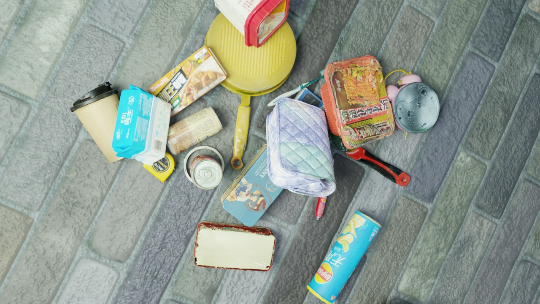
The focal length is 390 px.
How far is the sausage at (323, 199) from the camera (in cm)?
89.2
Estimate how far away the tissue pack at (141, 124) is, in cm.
73.9
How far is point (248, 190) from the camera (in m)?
0.801
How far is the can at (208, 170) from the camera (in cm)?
75.3
